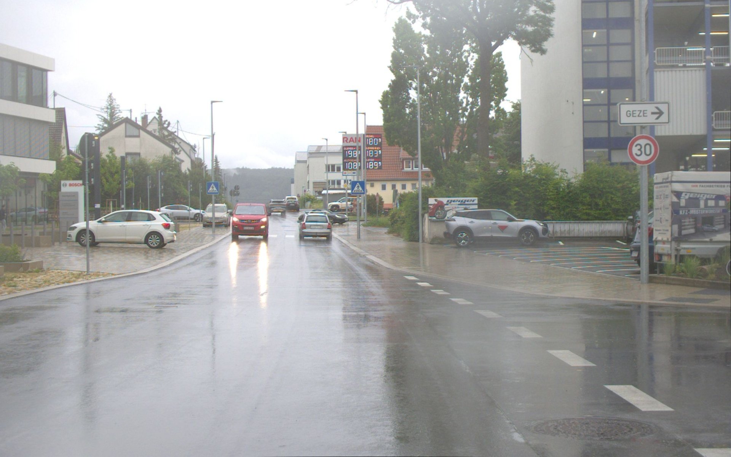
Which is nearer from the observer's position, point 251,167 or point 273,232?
point 273,232

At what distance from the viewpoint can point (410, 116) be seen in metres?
71.1

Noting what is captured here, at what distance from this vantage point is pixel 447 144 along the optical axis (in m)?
71.6

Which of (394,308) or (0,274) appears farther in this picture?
(394,308)

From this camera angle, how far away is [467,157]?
72057 millimetres

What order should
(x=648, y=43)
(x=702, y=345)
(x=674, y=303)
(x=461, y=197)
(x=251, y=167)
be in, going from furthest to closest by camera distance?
(x=251, y=167)
(x=648, y=43)
(x=461, y=197)
(x=702, y=345)
(x=674, y=303)

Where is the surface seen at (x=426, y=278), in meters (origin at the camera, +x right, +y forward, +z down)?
(1.50, 30.94, 1.28)

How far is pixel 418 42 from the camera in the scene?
70.4 m

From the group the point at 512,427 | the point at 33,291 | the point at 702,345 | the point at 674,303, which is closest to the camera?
the point at 512,427

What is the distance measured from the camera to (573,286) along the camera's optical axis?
1012 inches

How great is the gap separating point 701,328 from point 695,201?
2542 millimetres

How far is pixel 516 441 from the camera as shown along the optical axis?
852cm

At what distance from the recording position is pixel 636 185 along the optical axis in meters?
57.6

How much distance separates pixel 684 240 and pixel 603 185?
31.8 m

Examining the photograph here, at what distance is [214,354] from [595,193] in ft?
100

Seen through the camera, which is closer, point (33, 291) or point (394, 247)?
point (33, 291)

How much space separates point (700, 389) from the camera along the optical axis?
25.5 m

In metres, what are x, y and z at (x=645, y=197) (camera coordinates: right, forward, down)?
(12.46, 57.45, -1.14)

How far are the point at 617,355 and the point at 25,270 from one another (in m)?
13.5

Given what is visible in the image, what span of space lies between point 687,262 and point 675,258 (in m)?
1.43

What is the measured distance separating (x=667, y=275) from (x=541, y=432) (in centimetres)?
1991

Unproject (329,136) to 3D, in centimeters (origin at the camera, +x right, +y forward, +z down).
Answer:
(-181, 6992, -463)

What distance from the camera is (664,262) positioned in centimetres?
2754
